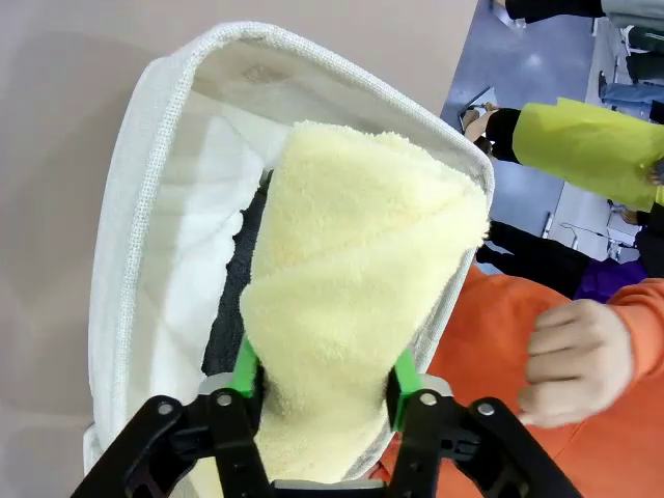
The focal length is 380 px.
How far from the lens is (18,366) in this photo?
0.707 feet

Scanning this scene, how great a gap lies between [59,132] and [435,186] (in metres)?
0.237

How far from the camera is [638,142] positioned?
0.934m

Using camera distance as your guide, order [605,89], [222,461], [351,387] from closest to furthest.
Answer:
1. [222,461]
2. [351,387]
3. [605,89]

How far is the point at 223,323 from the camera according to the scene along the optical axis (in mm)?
248

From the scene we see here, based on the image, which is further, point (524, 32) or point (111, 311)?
point (524, 32)

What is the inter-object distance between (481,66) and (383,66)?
156.7 cm

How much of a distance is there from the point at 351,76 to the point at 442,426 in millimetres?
144

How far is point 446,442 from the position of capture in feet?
0.329

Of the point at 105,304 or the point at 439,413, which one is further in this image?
the point at 105,304

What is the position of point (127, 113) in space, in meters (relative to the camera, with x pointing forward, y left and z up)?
(0.213, 0.137, 0.095)

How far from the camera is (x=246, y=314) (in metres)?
0.125

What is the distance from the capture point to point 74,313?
0.237 m

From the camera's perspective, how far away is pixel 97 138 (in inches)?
8.36

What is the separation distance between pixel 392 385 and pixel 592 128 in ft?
4.774

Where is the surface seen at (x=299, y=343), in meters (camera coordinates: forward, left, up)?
(0.118, 0.011, -0.028)

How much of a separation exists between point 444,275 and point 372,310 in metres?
0.026

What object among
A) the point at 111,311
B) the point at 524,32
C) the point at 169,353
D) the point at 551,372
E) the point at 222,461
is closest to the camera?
the point at 222,461

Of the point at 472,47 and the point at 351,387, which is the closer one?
the point at 351,387

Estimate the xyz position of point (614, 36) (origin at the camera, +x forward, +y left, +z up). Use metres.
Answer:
(2.264, -2.522, 1.967)

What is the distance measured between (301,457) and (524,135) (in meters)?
1.622

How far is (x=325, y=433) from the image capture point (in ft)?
0.431

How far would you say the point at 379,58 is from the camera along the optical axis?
0.319 m
